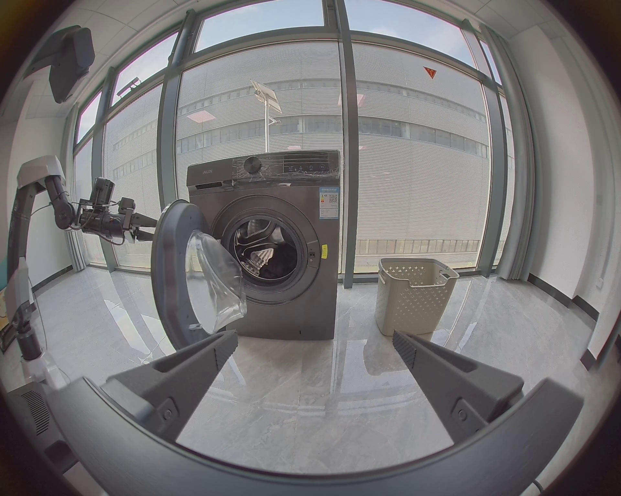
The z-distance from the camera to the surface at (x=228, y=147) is 1068 mm.
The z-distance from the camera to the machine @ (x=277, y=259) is 685 mm.
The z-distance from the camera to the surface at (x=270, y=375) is 583 mm.
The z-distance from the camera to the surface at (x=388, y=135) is 956 mm.
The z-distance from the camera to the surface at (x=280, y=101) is 953 mm.
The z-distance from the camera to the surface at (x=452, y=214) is 1148 mm.
